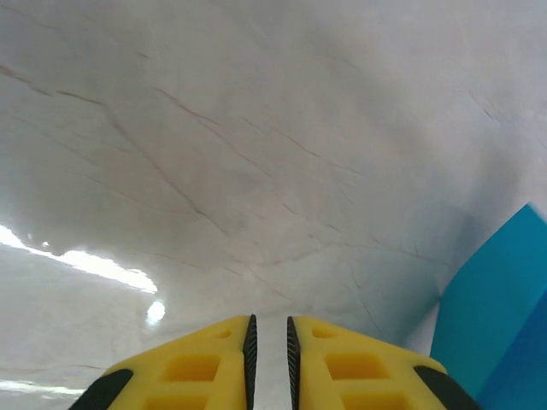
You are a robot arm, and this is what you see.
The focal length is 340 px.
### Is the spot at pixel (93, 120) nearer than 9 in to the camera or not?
yes

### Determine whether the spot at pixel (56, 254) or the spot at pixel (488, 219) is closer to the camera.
the spot at pixel (56, 254)

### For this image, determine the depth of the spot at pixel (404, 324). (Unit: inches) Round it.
8 in

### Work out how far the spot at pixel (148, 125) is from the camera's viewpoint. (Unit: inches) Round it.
4 in

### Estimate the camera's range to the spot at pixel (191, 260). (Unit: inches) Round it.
5 in

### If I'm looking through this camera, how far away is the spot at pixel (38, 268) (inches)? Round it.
4 in

